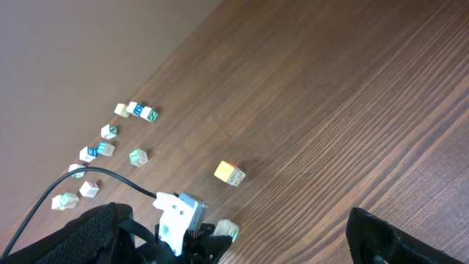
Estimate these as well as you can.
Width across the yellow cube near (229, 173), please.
approximately 0.032 metres
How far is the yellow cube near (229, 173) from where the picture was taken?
approximately 0.420 metres
